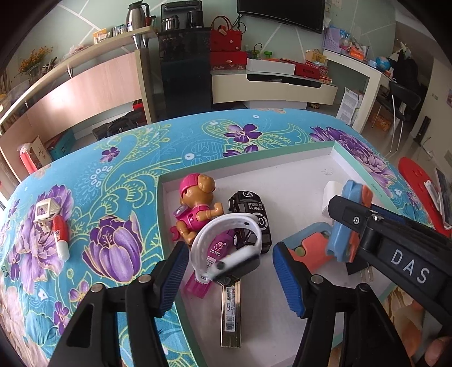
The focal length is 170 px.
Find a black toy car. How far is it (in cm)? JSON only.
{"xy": [243, 201], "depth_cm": 16.7}
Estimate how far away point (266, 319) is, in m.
0.12
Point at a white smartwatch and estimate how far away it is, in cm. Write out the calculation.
Position in the image: (233, 221)
Opposite edges: (212, 220), (236, 267)
Apparent size = √((236 − 212)² + (267 − 220)²) = 53 px
Physical size ≈ 3.8 cm
Distance from the camera = focal length × physical size ÷ apparent size = 170 × 3.8 ÷ 53 = 12.2 cm
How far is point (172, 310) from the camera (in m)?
0.13
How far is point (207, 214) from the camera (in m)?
0.16
